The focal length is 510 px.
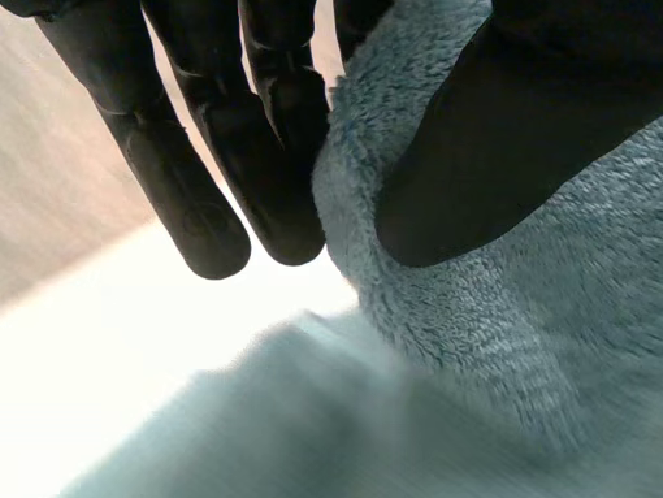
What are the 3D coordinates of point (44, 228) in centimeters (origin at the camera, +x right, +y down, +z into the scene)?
(-32.7, -2.3, 59.4)

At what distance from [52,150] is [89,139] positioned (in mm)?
45

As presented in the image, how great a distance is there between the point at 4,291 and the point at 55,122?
19.9 cm

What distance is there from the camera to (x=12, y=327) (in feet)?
1.672

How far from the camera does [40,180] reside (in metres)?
0.592

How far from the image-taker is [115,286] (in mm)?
536

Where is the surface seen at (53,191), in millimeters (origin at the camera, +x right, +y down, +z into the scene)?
(-320, -66, 601)

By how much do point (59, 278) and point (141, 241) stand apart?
99 mm

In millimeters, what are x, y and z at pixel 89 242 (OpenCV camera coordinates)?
(-294, -7, 630)

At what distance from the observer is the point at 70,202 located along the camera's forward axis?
616mm

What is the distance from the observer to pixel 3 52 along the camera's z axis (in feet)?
1.854

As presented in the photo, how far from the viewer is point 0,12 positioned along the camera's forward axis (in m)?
0.563

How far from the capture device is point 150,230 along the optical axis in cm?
65.5

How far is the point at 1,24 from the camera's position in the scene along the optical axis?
564 millimetres

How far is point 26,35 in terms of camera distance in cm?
58.2

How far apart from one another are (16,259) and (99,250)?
0.090 meters
